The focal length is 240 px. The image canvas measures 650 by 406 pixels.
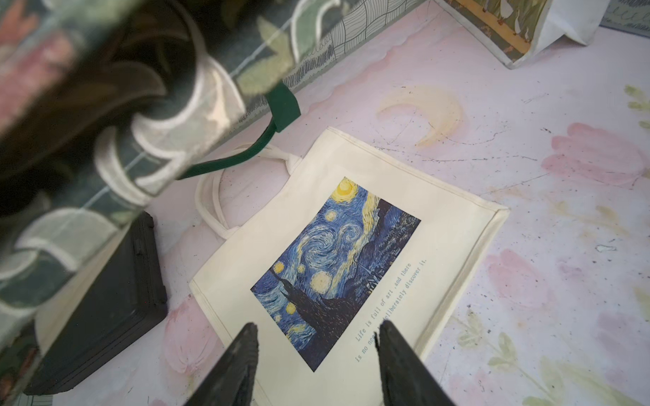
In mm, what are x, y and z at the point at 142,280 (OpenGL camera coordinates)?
(-287, -114, -368)

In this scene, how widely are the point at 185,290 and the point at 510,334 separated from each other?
1.504ft

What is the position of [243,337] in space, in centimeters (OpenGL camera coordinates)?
(-2.9, -4.4, -8.3)

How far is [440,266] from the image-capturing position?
0.319 m

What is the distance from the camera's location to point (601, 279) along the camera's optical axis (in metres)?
0.276

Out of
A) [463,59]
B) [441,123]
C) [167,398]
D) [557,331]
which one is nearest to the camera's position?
[557,331]

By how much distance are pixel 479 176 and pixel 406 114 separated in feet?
0.557

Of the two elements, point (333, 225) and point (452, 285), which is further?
point (333, 225)

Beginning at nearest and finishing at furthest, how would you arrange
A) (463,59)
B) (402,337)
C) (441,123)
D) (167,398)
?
1. (402,337)
2. (167,398)
3. (441,123)
4. (463,59)

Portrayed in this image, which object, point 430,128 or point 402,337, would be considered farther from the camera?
point 430,128

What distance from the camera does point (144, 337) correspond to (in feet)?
1.237

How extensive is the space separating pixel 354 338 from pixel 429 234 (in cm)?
16.6

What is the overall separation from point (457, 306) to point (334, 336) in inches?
6.11

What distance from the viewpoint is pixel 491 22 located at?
1.615 ft

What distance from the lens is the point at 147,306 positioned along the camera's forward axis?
1.147 feet

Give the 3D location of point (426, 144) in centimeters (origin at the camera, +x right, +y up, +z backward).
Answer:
(17.4, 9.5, -41.5)

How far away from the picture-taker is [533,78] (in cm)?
42.5

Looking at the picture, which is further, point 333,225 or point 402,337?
point 333,225

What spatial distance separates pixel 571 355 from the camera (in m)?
0.253

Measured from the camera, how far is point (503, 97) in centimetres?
42.3

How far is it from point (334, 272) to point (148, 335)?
316mm

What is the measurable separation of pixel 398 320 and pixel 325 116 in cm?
38.5

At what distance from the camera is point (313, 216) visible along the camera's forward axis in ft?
1.315
